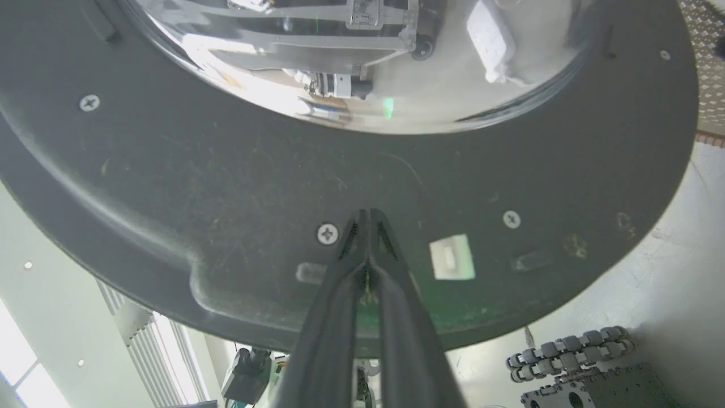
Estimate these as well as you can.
Query: The point at <50, 71> is how far from the camera?
Result: 4.8 in.
